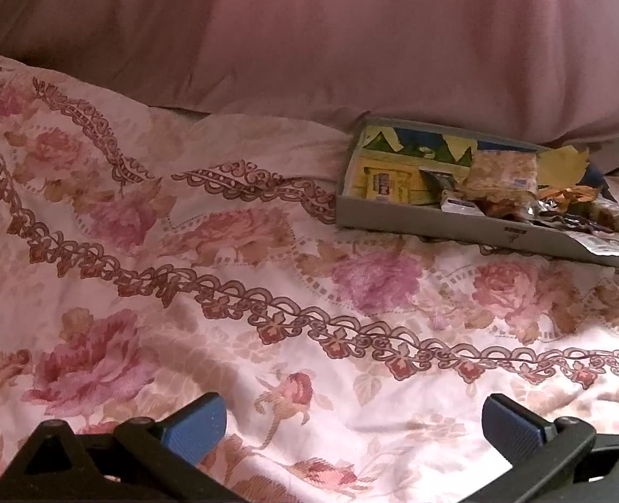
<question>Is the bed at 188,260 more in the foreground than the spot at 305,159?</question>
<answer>Yes</answer>
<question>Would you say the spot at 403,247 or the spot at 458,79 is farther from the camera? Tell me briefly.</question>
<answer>The spot at 458,79, I'd say.</answer>
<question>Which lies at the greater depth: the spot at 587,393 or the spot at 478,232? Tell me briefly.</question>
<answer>The spot at 478,232 is farther.</answer>
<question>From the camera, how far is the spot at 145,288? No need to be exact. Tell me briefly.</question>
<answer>Estimated at 350 mm.</answer>
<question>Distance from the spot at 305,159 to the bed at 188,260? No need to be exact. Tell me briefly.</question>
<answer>Close to 205 mm.</answer>
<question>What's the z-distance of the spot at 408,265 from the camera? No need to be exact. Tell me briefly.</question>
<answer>The spot at 408,265 sits about 364 mm away.</answer>
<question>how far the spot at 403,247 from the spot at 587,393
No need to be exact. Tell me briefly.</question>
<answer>They're about 221 mm apart.</answer>
